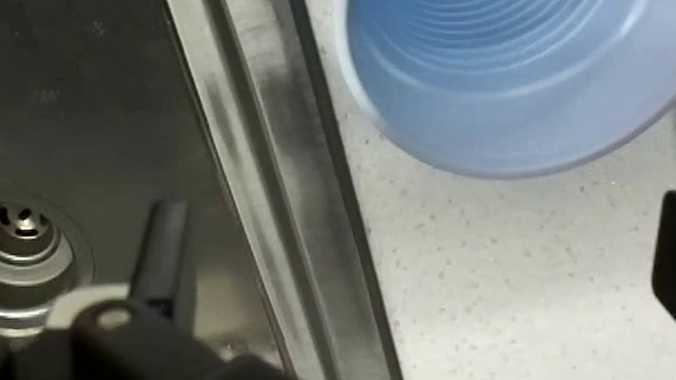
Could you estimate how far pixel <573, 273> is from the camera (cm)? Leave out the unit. 40.3
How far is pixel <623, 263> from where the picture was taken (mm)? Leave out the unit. 402
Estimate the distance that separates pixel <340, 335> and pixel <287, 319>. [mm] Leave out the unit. 26
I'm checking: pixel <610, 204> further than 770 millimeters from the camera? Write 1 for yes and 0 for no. 0
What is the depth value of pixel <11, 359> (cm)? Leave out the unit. 10.8
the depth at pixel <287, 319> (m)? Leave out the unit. 0.400
